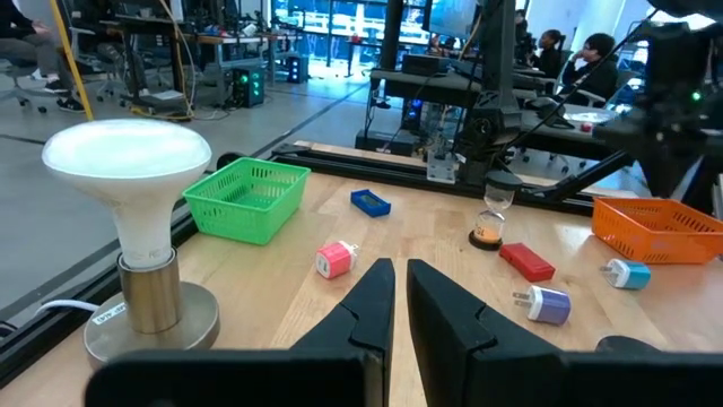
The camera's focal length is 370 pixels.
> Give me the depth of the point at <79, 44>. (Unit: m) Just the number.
3.465
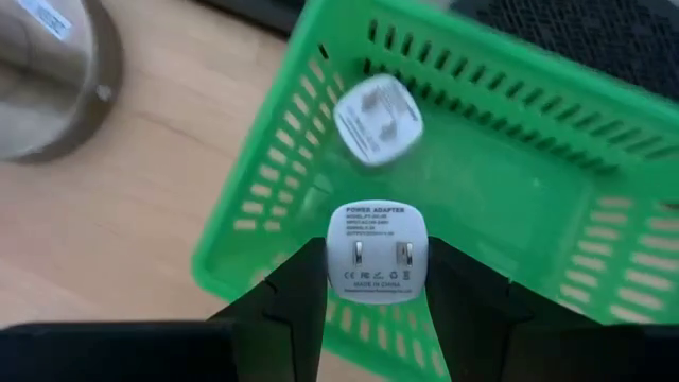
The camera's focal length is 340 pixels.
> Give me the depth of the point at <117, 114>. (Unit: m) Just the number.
0.174
